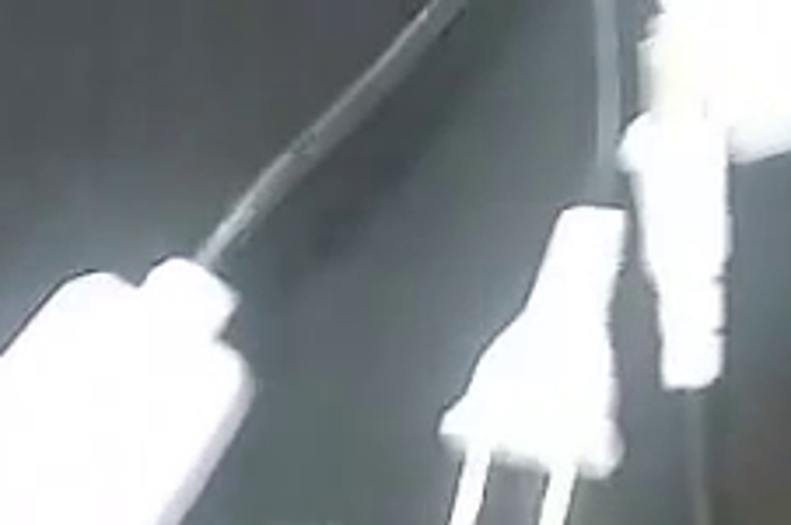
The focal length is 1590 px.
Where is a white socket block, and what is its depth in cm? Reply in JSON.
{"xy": [57, 463], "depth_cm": 20.7}
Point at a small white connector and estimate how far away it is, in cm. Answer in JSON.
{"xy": [677, 222], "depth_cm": 23.1}
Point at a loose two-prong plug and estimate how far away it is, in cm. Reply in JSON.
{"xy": [547, 390], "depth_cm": 22.0}
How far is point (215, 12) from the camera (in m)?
0.241
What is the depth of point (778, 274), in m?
0.237
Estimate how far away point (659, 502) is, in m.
0.229
